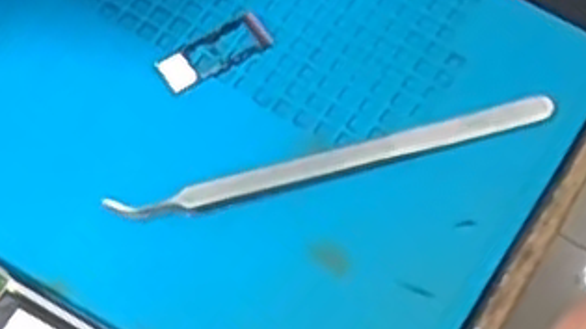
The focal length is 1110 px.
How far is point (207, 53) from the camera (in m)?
0.378
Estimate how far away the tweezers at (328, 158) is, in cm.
36.5
